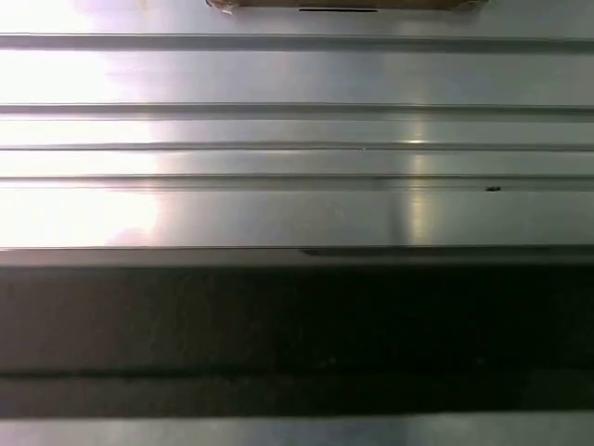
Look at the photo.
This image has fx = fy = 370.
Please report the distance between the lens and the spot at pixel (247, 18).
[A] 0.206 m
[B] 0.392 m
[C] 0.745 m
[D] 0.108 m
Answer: A
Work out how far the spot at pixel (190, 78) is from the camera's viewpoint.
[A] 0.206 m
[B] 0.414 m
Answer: A
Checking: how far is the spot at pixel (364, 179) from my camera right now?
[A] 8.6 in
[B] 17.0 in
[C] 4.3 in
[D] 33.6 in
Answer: A
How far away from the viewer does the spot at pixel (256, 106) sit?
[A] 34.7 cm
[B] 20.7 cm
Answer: B
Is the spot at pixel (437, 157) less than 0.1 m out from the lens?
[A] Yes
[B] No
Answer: B
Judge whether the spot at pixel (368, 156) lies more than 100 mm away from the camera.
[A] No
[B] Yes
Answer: B
